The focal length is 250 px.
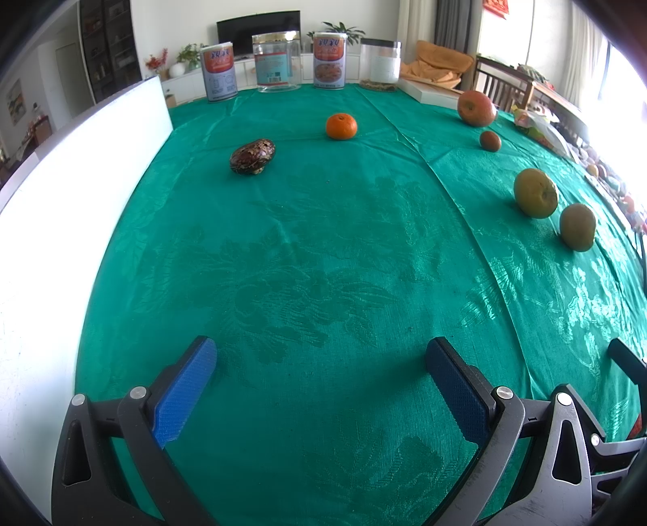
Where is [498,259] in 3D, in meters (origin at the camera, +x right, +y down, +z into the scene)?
(0.127, -0.006, 0.145)

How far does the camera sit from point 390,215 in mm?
167

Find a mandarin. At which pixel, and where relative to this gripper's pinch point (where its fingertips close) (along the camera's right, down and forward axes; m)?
[342,126], offset (0.022, -0.178, 0.094)

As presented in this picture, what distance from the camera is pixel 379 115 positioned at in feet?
0.975

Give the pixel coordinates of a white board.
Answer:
(73, 194)

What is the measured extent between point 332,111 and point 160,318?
0.324m

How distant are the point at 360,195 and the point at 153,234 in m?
0.162

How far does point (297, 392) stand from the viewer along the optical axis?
101mm

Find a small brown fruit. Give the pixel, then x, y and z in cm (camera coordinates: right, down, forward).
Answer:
(490, 141), at (22.5, -16.8, 24.2)

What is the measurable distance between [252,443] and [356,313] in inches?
3.18

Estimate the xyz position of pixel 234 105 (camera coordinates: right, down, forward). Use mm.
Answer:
(-144, -273, 337)

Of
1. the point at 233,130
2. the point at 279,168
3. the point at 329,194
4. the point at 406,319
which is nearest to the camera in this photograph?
the point at 406,319

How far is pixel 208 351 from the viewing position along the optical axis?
0.332 ft

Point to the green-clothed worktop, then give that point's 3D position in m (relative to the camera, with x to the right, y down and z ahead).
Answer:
[324,283], at (0.002, 0.008, 0.135)

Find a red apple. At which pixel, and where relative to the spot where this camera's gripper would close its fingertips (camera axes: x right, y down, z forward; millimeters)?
(476, 108), offset (248, -288, 147)

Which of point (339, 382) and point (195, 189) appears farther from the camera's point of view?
point (195, 189)

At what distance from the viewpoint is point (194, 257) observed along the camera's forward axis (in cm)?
14.6

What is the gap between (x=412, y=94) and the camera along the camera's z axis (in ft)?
1.262

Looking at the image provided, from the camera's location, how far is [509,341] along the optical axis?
110mm

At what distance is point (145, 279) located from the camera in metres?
0.135

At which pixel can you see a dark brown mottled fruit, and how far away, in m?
(253,157), 0.180 m

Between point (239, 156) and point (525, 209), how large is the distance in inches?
10.26

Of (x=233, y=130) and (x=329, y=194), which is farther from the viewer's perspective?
(x=233, y=130)
